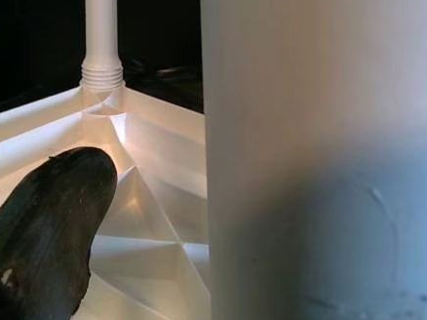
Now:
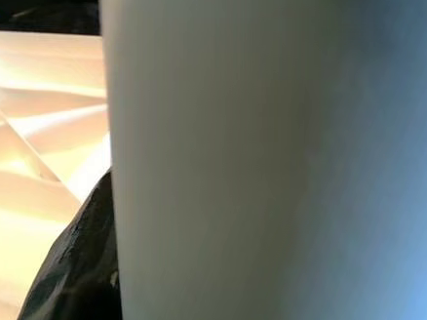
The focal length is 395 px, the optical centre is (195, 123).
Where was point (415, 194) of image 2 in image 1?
out of view
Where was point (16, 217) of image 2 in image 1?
out of view
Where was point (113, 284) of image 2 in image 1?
out of view
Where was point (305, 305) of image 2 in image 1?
out of view
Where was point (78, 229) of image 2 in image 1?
on the gripper
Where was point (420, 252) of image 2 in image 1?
out of view
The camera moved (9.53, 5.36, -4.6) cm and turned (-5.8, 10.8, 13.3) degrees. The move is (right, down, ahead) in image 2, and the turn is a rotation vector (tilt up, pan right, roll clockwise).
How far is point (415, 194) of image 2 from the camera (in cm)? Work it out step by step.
In image 1: out of view, so can't triangulate
Depth by eye ≈ 5.3 cm
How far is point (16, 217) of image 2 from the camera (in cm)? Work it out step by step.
In image 1: out of view, so can't triangulate
Depth by eye ≈ 22.8 cm
